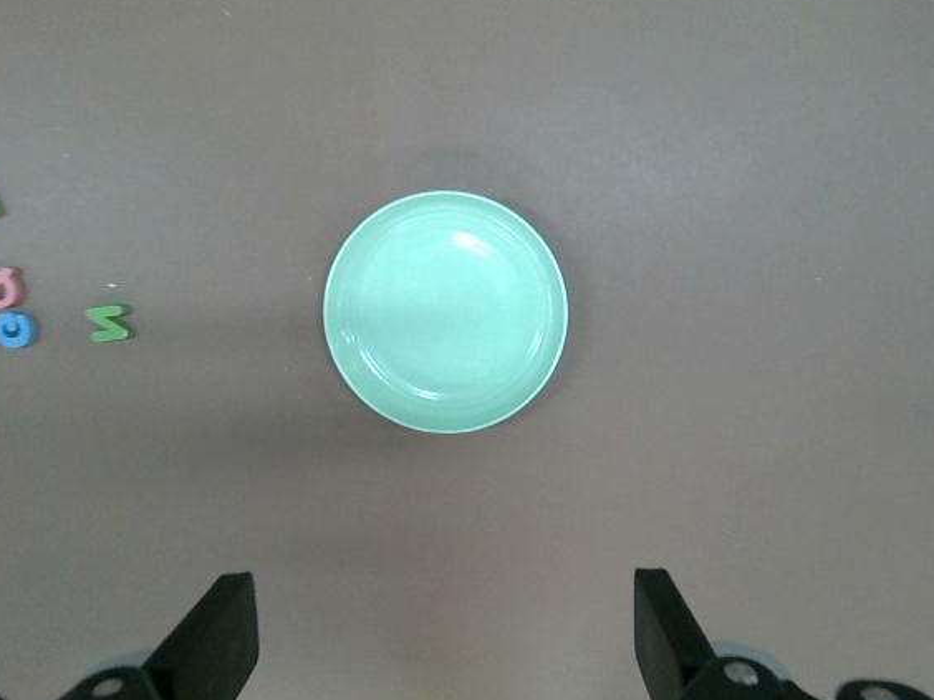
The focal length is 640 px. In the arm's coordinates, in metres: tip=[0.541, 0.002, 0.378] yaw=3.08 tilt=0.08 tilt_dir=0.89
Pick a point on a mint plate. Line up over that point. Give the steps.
Mint plate: at (447, 313)
Going straight down, the gripper lands at: (490, 338)
Error right in the image: about -0.036 m
Error up in the image: about 0.021 m
Image right, in the arm's axes = (cos(yaw), sin(yaw)) = (cos(3.08), sin(3.08)) = (-0.998, 0.062)
Image up, in the arm's axes = (-sin(yaw), cos(yaw)) = (-0.062, -0.998)
Move = error right * image right + error up * image up = -0.036 * (-0.998, 0.062) + 0.021 * (-0.062, -0.998) = (0.035, -0.023) m
Target = tip + move = (0.541, 0.002) + (0.035, -0.023) = (0.576, -0.021) m
Length of the move = sqrt(0.035^2 + (-0.023)^2) = 0.042 m
Lined up to begin with (within 0.02 m)? 0.042 >= 0.02, so no
